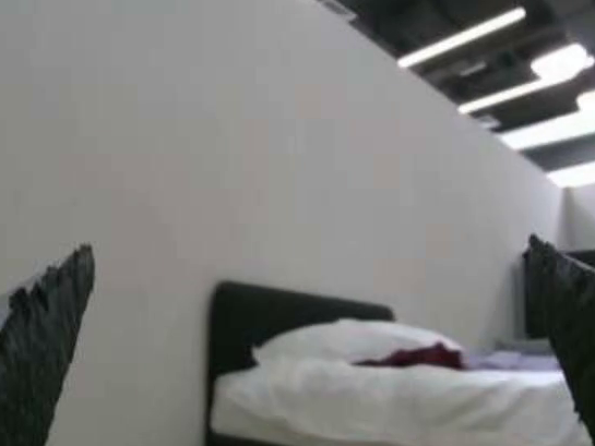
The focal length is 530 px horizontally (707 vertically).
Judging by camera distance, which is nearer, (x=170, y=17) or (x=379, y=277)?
(x=170, y=17)

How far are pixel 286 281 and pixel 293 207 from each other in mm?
282

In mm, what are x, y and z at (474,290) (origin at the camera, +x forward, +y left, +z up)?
(3963, -1290, -377)

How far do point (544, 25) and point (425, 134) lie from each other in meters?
3.224

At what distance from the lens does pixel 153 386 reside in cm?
200.9

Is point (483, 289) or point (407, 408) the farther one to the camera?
point (483, 289)

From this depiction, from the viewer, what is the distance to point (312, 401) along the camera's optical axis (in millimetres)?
1785

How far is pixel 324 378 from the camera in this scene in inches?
70.98

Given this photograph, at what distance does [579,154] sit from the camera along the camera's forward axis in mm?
6904

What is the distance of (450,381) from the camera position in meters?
1.503

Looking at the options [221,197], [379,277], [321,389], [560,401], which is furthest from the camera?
[379,277]

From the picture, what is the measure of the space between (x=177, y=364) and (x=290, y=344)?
1.555 ft

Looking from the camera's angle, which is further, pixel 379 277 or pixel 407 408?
pixel 379 277

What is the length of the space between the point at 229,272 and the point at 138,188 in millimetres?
501

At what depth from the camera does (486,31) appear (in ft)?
19.725

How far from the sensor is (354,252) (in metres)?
2.964

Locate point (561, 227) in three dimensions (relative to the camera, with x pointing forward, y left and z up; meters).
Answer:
(5.437, -2.616, -0.041)

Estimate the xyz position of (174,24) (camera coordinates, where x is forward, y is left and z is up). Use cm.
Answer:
(222.8, 51.3, 61.5)

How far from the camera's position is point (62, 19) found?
1867 mm

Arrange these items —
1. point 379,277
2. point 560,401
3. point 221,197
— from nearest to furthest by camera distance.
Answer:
1. point 560,401
2. point 221,197
3. point 379,277

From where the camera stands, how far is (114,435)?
1.871 m

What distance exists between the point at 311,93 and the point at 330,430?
151.5 cm

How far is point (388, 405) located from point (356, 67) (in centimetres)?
189.4
